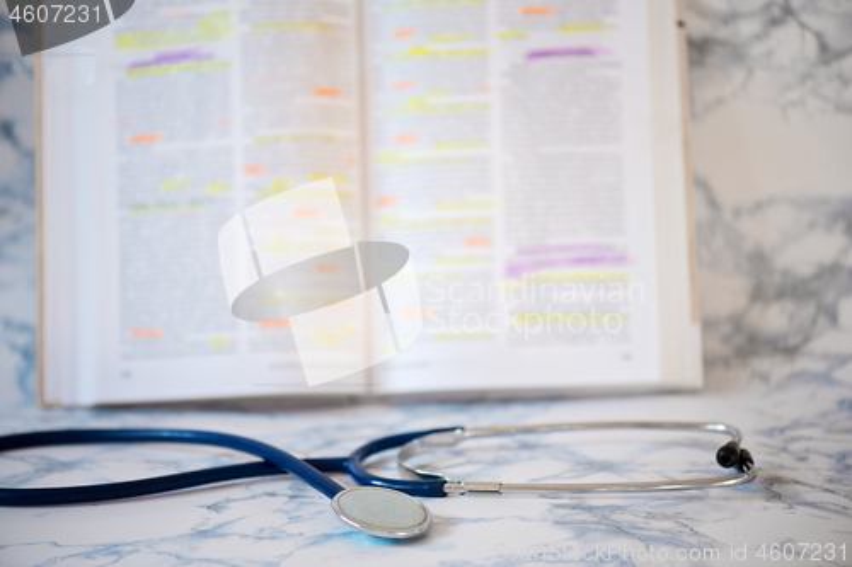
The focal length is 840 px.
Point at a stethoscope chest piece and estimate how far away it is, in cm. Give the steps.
Pixel: (382, 513)
Edges: (331, 501), (430, 523)
Size in the image = sqrt((430 - 331)^2 + (523 - 501)^2) = 101 px
True size ≈ 4.0 cm
Distance = focal length * true size / size in the image = 840 * 4.0 / 101 = 33.3 cm
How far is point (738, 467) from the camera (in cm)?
37.3
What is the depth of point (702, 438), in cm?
43.1
